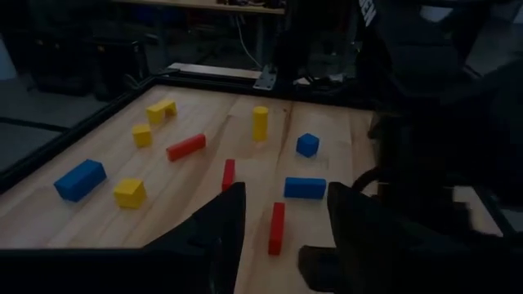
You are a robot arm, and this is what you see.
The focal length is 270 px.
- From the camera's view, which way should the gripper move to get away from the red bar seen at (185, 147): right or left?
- Right
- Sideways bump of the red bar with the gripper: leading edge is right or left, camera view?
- Left
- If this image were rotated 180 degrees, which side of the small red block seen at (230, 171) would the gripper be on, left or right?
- Left
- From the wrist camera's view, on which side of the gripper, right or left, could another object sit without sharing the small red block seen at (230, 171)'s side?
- Right
